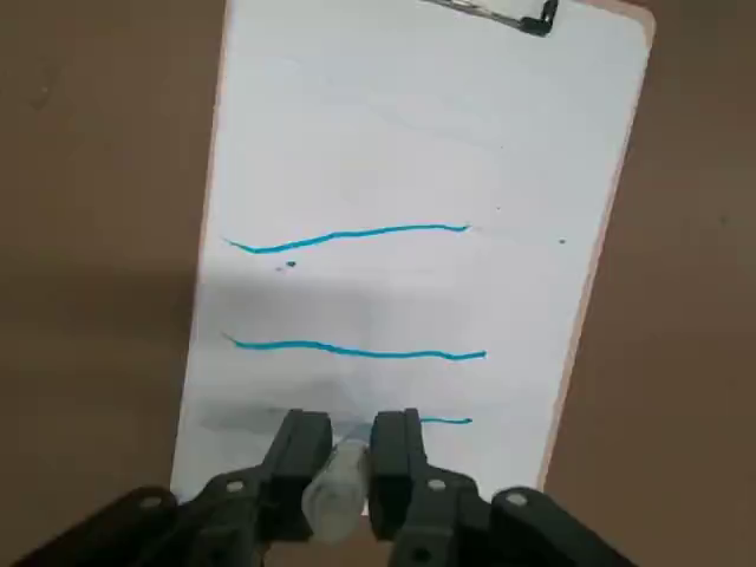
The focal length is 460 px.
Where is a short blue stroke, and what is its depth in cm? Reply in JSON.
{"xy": [447, 419], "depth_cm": 27.0}
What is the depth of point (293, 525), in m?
0.107
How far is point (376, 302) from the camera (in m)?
0.247
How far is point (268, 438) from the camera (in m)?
0.250
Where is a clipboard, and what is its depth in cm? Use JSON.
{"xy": [356, 142], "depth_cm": 22.9}
